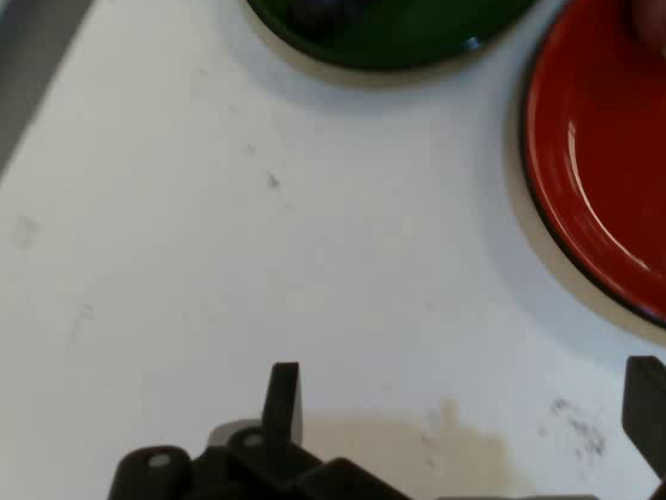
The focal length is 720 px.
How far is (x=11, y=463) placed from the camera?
1.517 feet

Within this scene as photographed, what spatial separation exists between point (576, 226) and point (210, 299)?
22.4 centimetres

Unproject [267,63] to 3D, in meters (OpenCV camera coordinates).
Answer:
(-0.044, -0.127, 0.495)

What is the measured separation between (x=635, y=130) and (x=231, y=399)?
0.287 metres

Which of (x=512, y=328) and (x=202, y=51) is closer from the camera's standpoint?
(x=512, y=328)

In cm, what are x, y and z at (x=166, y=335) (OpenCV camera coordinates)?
(-10.6, 5.5, 46.2)

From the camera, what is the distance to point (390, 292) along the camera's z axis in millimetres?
441

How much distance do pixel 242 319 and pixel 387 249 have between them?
0.331 feet

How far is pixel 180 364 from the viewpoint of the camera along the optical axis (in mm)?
455

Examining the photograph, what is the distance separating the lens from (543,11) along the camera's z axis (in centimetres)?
46.3

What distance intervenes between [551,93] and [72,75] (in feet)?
1.080

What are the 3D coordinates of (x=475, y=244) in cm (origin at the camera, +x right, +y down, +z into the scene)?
(8.6, -0.3, 43.8)

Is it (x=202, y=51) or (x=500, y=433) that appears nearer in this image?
(x=500, y=433)

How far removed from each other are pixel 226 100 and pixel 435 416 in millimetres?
249

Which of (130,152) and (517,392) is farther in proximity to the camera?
(130,152)

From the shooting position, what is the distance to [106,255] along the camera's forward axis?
483mm

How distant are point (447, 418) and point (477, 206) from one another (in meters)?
0.128

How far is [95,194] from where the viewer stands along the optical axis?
0.496 metres

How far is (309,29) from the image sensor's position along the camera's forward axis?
46.1 centimetres

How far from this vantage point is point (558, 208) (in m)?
0.410

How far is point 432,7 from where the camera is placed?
18.50 inches
